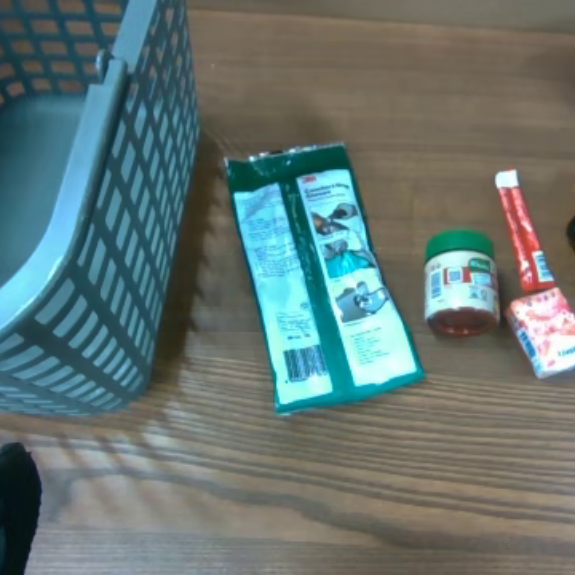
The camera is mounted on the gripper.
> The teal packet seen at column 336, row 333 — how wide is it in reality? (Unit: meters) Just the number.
0.121
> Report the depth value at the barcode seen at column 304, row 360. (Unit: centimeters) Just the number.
47.4
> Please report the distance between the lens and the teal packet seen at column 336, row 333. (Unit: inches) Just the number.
19.2
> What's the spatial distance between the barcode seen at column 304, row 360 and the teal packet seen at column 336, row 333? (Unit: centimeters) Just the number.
4.0
